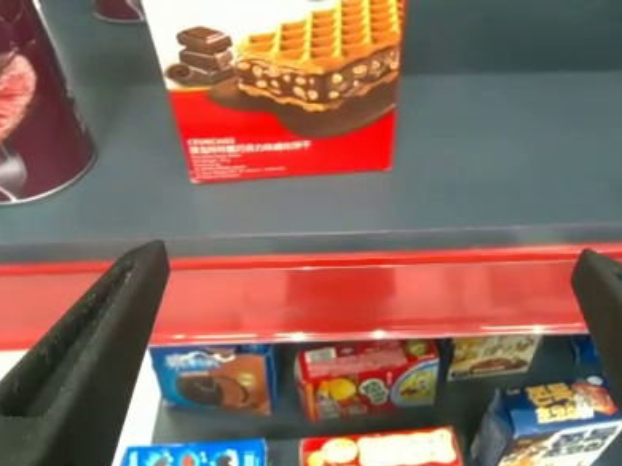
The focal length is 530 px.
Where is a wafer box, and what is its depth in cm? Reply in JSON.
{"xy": [276, 66], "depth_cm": 21.0}
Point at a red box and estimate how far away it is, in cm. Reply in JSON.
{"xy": [362, 377], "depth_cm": 54.1}
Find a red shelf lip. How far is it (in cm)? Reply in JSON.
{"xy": [447, 292], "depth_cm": 22.9}
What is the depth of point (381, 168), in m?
0.250
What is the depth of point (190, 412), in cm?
60.4
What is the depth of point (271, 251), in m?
0.228
